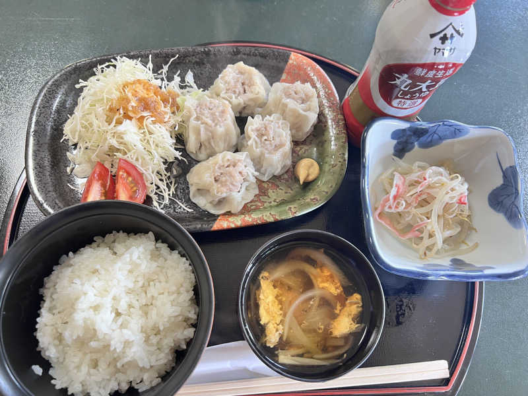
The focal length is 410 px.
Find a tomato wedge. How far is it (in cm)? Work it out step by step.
Location: (129, 183)
Edge pixels: (121, 158), (138, 202)
Span in pixels = sqrt((138 - 121)^2 + (202 - 158)^2) = 47 px
Real span: about 3.8 cm
Depth = focal length * real span / span in pixels = 410 * 3.8 / 47 = 33.1 cm
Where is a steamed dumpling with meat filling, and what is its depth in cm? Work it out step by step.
Location: (223, 183)
Edge pixels: (190, 195), (255, 171)
Span in pixels = sqrt((255 - 190)^2 + (195 - 171)^2) = 69 px
Real span: about 5.5 cm
Depth = focal length * real span / span in pixels = 410 * 5.5 / 69 = 32.7 cm
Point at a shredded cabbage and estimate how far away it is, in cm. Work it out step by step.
Location: (125, 132)
Edge pixels: (99, 66), (158, 207)
Span in pixels = sqrt((158 - 99)^2 + (207 - 66)^2) = 153 px
Real span: about 12.8 cm
Depth = focal length * real span / span in pixels = 410 * 12.8 / 153 = 34.3 cm
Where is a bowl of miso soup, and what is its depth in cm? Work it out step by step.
Location: (311, 305)
Edge pixels: (279, 236), (341, 375)
Span in pixels = sqrt((341 - 279)^2 + (375 - 236)^2) = 152 px
Real span: about 10.3 cm
Depth = focal length * real span / span in pixels = 410 * 10.3 / 152 = 27.8 cm
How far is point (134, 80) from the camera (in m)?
0.350
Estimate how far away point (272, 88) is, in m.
0.369
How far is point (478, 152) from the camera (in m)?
0.328
